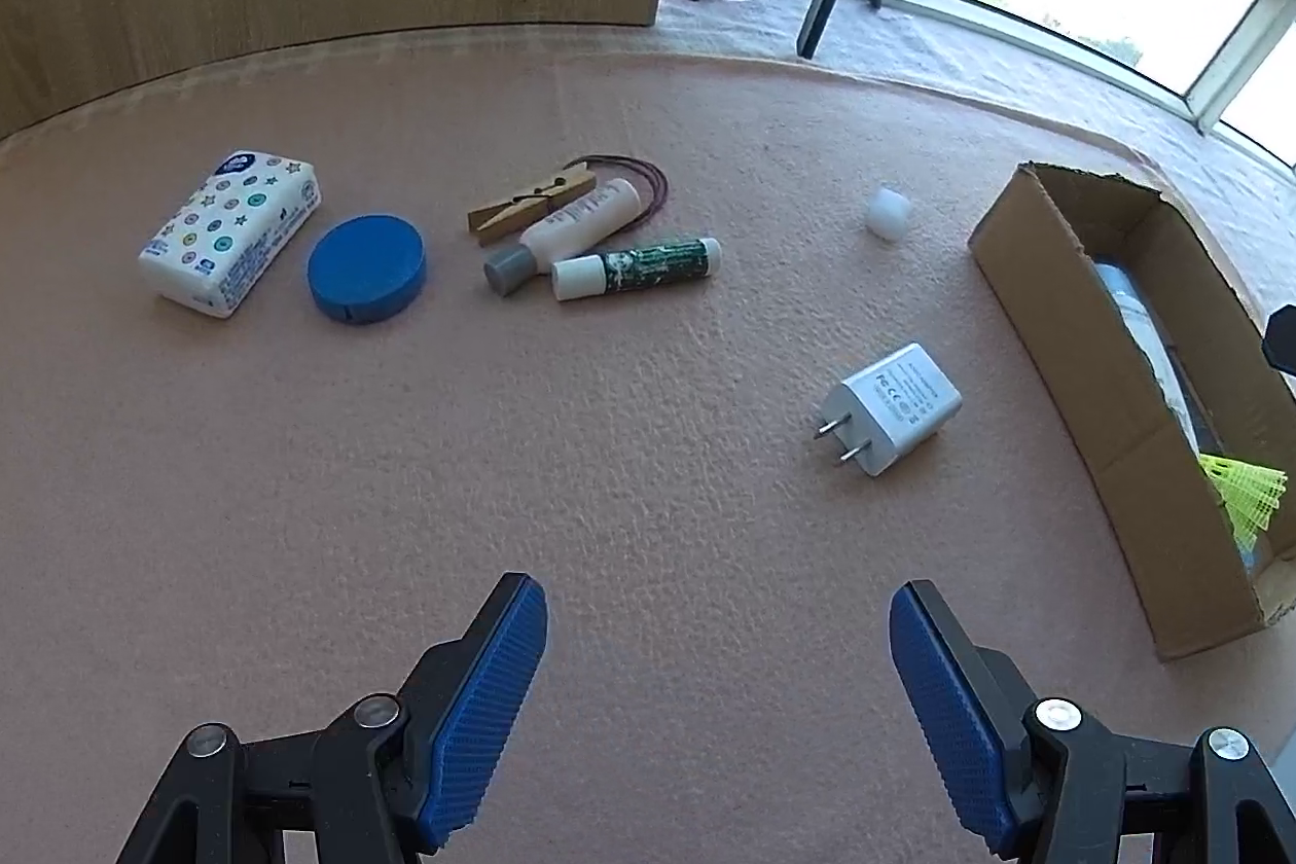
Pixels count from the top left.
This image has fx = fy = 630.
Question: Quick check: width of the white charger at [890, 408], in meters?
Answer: 0.035 m

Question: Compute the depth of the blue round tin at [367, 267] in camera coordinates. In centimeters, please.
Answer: 21.3 cm

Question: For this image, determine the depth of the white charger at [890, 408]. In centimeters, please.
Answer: 22.8 cm

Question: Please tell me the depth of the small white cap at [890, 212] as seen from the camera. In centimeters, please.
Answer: 30.9 cm

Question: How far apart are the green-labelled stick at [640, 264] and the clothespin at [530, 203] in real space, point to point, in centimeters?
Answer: 5.8 cm

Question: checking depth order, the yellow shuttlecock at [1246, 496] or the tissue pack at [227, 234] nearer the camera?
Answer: the tissue pack

